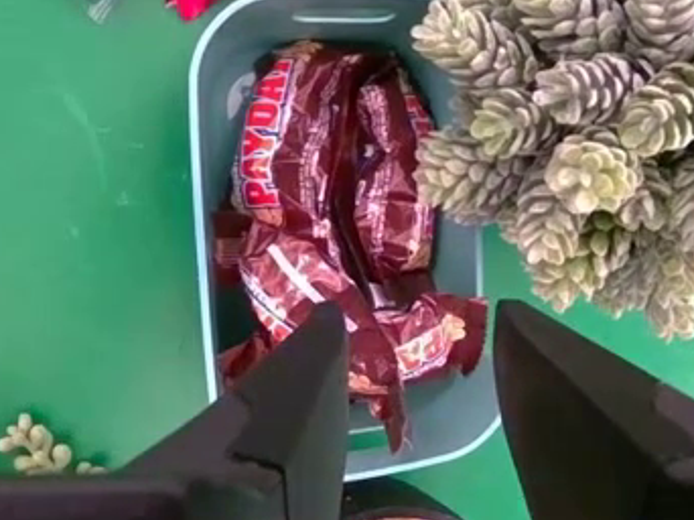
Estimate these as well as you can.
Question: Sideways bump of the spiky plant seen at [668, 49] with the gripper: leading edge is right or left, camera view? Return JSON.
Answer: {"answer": "right"}

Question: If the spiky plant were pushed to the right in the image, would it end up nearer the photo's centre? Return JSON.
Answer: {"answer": "no"}

